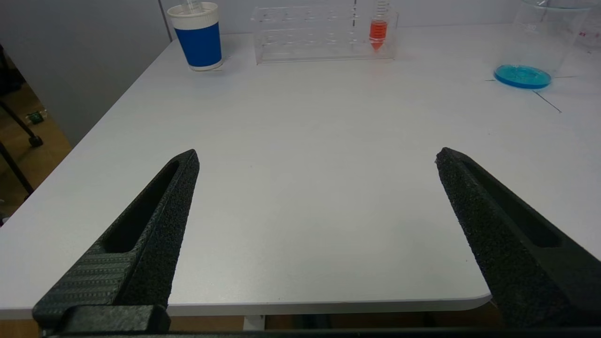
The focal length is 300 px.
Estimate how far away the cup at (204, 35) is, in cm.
49.5
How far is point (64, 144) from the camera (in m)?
1.78
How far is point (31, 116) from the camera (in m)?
1.93
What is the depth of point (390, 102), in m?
0.42
